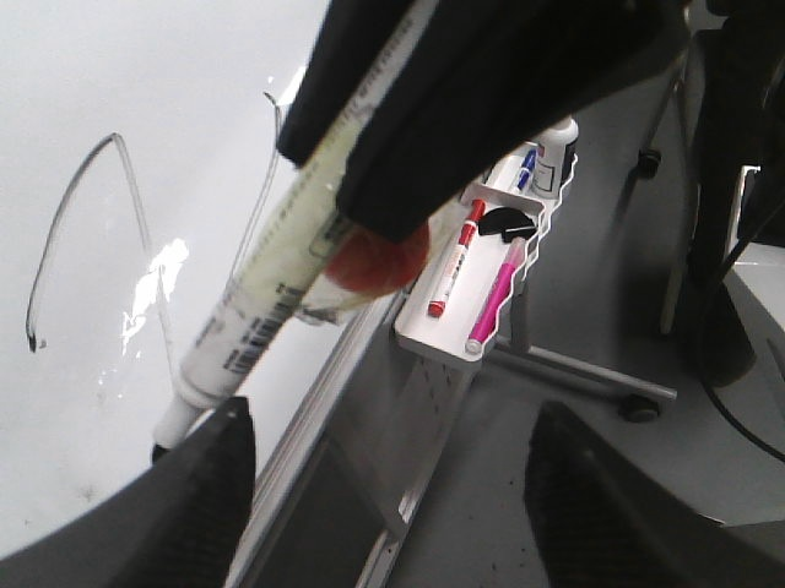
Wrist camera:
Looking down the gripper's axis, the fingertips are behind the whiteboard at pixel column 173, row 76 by 26 cm.
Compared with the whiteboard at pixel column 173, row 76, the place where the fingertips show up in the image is lower.
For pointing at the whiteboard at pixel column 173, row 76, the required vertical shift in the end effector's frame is up.
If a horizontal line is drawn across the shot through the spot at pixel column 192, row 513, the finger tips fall above it.
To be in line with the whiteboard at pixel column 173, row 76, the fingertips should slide 12 cm left.
